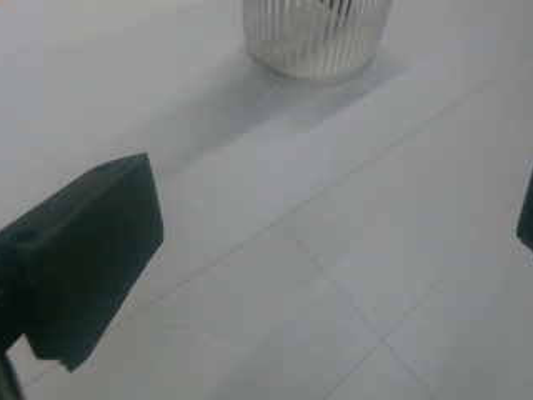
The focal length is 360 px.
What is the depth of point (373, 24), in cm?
28.2
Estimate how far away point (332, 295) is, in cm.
20.7
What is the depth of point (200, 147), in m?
0.25
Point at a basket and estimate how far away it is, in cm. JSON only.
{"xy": [317, 34], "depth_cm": 26.2}
